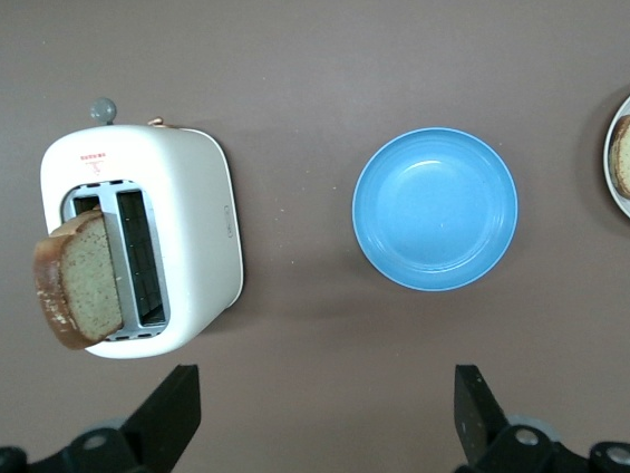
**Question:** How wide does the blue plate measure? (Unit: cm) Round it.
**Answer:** 20 centimetres

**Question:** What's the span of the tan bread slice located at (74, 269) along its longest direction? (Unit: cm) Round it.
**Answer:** 10 centimetres

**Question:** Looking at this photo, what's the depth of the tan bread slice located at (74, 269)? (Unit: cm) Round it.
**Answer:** 35 centimetres

